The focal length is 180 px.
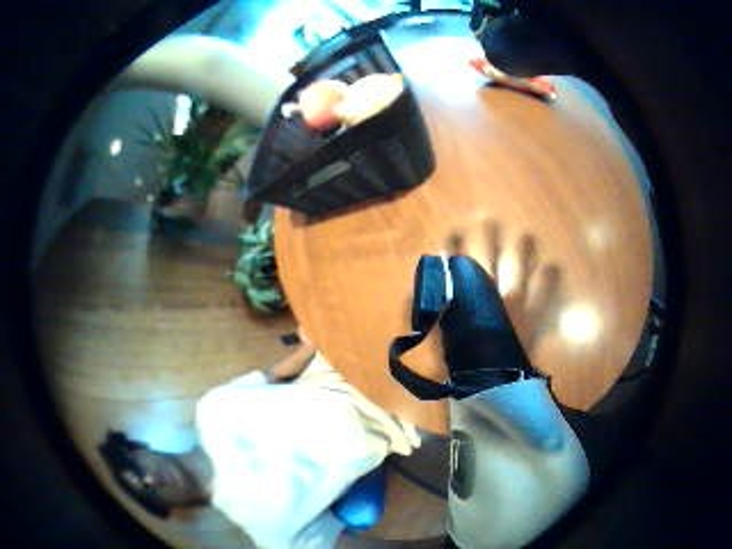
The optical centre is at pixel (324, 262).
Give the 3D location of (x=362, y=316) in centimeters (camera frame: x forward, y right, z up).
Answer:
(24.4, 5.3, -7.7)

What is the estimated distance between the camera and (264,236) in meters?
0.949

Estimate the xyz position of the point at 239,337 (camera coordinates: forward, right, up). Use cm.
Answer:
(80.3, -43.6, -38.1)

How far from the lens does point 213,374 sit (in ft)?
1.807

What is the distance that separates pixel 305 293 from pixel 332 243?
0.110 metres

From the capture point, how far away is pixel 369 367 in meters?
0.223

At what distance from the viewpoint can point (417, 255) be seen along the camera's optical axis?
8.01 inches

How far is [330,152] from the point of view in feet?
0.536

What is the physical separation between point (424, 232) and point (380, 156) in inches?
4.13

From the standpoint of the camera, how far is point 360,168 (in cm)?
18.7

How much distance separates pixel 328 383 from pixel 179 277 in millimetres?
1215

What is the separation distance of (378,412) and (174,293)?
116.1 cm

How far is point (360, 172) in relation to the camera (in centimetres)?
19.6

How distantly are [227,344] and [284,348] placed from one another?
29.3cm

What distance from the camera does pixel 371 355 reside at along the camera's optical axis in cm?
22.4

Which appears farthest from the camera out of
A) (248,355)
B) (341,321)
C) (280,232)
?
(248,355)

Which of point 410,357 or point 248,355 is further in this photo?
point 248,355

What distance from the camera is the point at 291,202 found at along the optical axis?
0.282 metres

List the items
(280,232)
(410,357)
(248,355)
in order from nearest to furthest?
(410,357)
(280,232)
(248,355)

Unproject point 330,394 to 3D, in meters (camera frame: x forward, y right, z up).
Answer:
(0.303, 0.011, -0.266)

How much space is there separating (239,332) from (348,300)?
81.2 centimetres

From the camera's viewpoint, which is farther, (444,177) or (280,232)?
(280,232)

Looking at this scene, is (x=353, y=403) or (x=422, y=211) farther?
(x=353, y=403)
